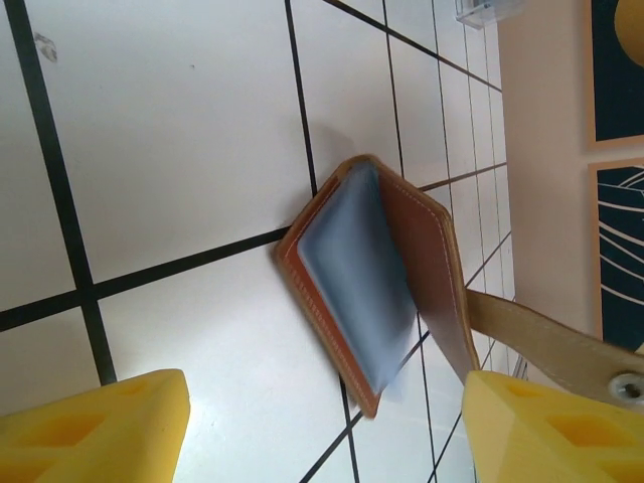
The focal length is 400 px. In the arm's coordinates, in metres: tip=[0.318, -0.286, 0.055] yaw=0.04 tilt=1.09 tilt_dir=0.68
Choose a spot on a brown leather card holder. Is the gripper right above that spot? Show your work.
Brown leather card holder: pixel (347, 267)
Where the gripper would land: (198, 366)
Error right in the picture ≈ 0.074 m
Error up in the picture ≈ 0.031 m
Picture right, in the arm's axes = (cos(yaw), sin(yaw)) = (cos(0.04), sin(0.04)) = (0.999, 0.040)
Picture up, in the arm's axes = (-sin(yaw), cos(yaw)) = (-0.040, 0.999)
Move = error right × picture right + error up × picture up = 0.074 × (0.999, 0.040) + 0.031 × (-0.040, 0.999) = (0.073, 0.034) m
New position = tip + move = (0.318, -0.286) + (0.073, 0.034) = (0.391, -0.252) m
Distance to move = √(0.073² + 0.034²) = 0.081 m
Lined up (within 0.02 m)? 0.081 ≥ 0.02, so no
